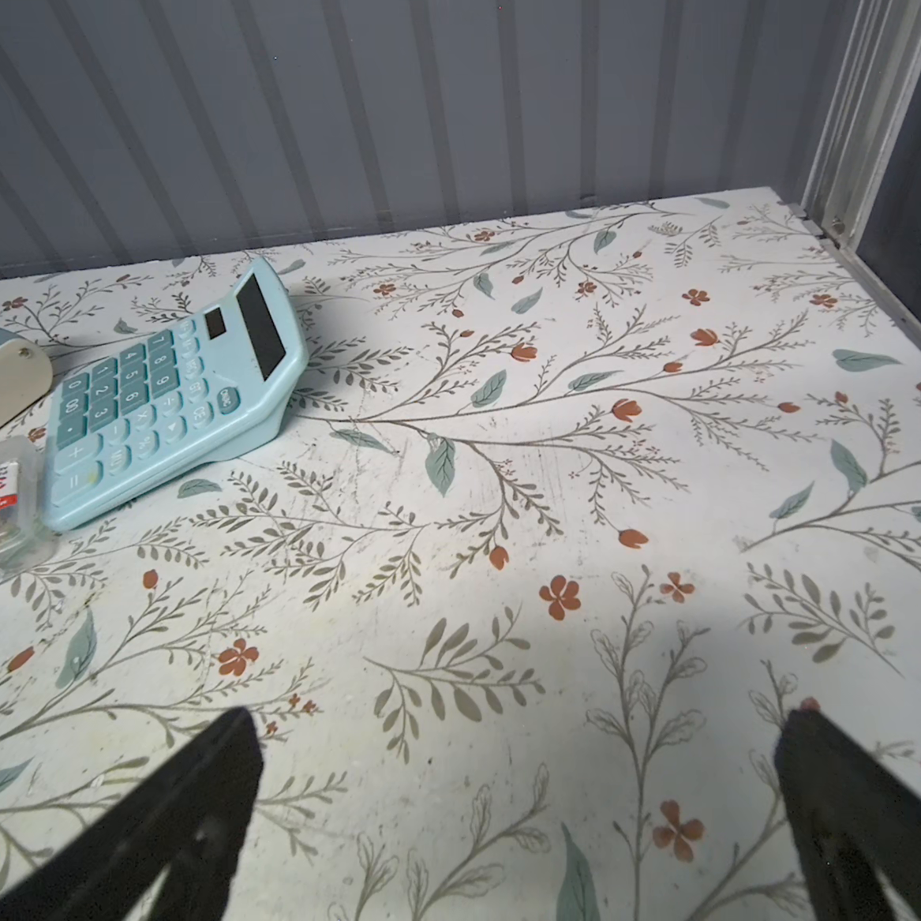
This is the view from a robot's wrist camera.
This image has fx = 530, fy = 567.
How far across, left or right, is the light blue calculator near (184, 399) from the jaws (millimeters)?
left by 181
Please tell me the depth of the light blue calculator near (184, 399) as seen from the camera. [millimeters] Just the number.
278
